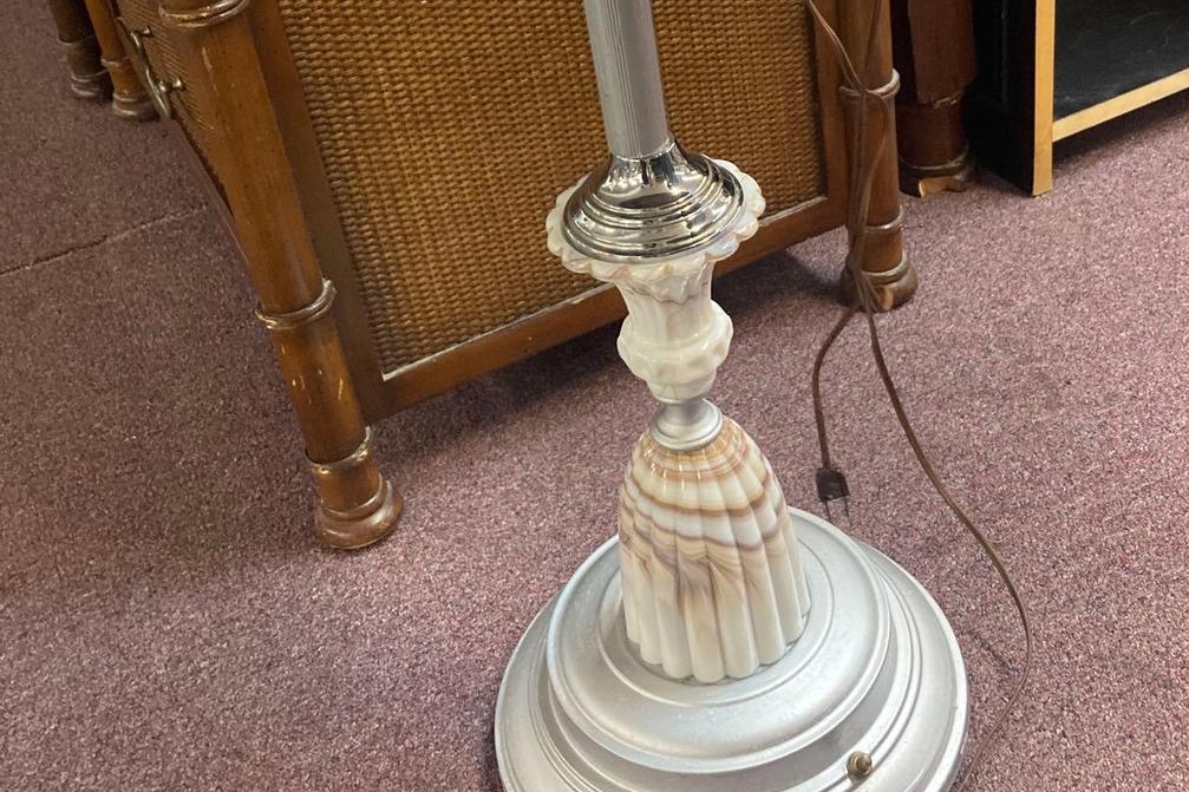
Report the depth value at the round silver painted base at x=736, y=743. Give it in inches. It's about 39.0in away.
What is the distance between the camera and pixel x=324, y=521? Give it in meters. Close to 1.211m.
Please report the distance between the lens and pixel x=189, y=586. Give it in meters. I'd say 1.197m.
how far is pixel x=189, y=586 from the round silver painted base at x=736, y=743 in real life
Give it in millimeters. About 368mm apart.
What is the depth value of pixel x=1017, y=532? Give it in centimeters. 115.2cm from the camera.
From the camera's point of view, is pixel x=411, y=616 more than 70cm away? yes
